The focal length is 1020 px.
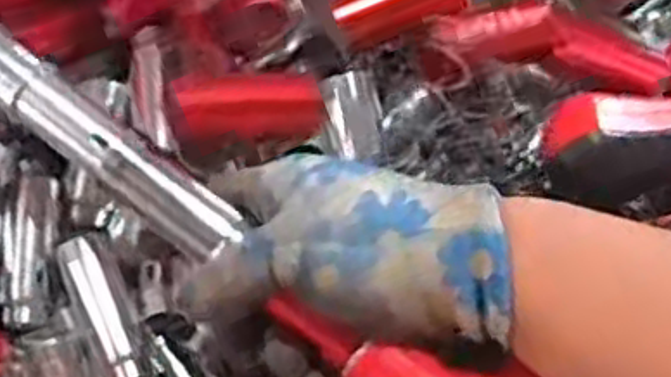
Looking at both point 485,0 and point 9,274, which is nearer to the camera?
point 9,274

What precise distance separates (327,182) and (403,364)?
7.6cm

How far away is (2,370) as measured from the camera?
0.463 metres

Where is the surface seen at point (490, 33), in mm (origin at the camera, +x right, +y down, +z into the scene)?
(68, -68, 451)

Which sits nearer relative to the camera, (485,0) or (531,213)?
(531,213)

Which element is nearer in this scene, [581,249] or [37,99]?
[581,249]

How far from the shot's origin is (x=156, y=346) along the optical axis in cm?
46.5

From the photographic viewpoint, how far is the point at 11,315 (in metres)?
0.465

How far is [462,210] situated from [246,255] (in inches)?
3.19

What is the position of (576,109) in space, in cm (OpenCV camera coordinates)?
(10.2, -3.3, 43.2)

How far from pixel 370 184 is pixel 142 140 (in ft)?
0.332

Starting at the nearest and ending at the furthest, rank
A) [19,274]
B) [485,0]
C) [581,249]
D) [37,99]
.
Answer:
[581,249], [37,99], [19,274], [485,0]

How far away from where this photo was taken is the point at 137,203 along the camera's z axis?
1.344ft

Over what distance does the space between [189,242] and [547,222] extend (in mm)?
141

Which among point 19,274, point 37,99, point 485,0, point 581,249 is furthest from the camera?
point 485,0

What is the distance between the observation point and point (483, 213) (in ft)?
1.185

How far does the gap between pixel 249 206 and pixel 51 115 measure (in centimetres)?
9.0

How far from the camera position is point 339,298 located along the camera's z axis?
0.367 meters

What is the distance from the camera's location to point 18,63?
422 mm

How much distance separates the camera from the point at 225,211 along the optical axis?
0.410 meters

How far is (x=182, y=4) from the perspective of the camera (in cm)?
45.3

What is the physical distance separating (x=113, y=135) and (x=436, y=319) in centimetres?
14.9

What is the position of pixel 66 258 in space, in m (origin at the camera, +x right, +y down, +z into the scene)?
(-0.120, 0.031, 0.454)
